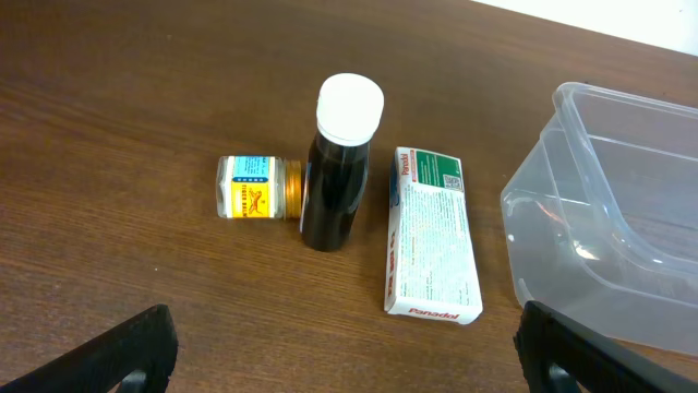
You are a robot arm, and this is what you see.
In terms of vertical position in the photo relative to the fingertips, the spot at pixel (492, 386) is further down.
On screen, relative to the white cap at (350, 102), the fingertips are lower.
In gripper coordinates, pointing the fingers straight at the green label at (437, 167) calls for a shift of 2.5 in to the right and 0.9 in down.
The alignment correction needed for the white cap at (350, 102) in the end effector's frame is 0.0 in to the right and 1.6 in up.
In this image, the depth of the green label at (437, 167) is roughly 10.2 in.
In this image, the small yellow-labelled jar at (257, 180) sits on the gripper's left.
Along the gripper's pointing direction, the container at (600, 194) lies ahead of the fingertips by 3.4 in.
